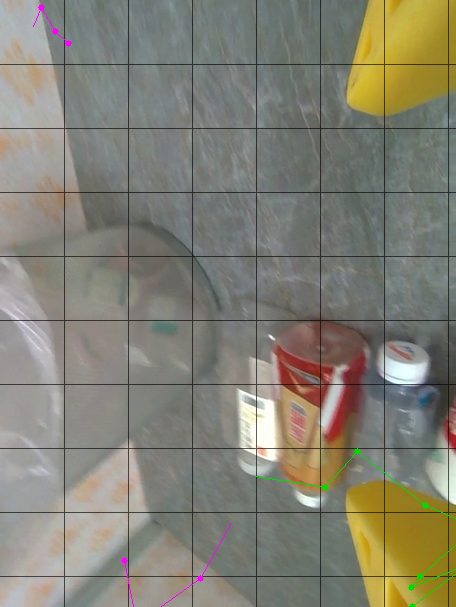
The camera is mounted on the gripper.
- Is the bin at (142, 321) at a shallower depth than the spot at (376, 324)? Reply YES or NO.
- NO.
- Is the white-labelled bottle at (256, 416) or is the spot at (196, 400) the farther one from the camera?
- The spot at (196, 400).
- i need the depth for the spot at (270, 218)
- 325 mm.
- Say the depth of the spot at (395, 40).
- 69 mm.
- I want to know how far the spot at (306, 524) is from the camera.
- 446 mm.
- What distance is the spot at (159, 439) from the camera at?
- 614 mm.
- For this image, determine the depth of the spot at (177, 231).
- 405 mm.
